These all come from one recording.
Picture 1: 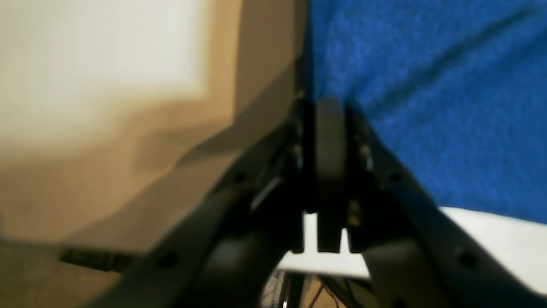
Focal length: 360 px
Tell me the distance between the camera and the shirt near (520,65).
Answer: about 15.0 cm
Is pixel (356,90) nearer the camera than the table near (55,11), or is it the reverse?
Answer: the table near (55,11)
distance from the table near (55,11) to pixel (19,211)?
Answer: about 6.1 cm
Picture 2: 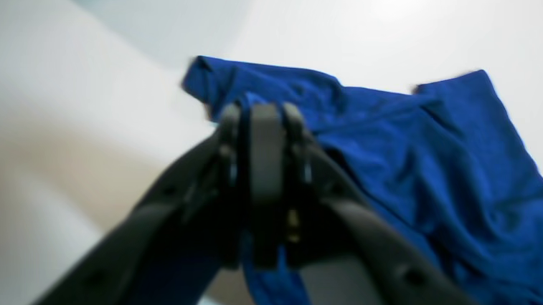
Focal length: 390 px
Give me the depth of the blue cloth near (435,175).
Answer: about 30.3 cm
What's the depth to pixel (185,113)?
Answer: about 30.2 cm
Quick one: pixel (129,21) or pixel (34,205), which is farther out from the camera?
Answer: pixel (129,21)
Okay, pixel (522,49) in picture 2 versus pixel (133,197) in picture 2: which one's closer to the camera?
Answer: pixel (133,197) in picture 2
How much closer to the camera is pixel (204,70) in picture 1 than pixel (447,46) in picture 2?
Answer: 23.6 cm
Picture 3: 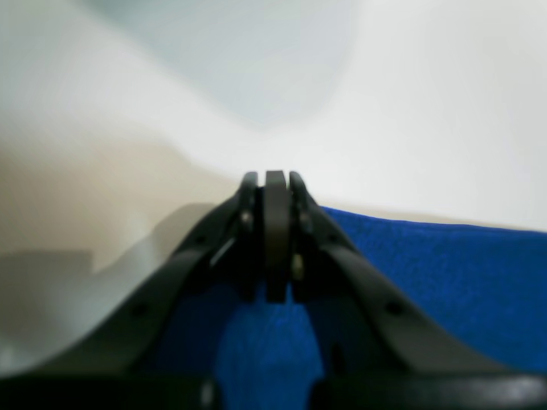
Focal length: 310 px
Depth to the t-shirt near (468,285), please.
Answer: about 18.3 cm
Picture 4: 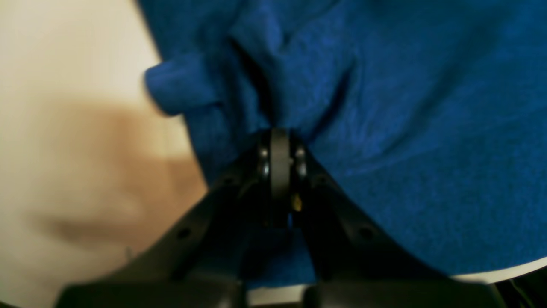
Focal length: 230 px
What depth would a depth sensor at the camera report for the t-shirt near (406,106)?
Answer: about 10.9 cm
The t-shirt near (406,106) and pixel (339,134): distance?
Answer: about 3.4 cm
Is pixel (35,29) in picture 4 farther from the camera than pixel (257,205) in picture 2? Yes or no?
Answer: yes
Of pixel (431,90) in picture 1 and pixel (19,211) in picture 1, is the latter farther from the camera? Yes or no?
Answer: no
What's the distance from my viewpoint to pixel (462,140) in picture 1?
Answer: about 14.8 cm
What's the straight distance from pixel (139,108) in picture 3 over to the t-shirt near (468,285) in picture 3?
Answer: about 21.5 cm
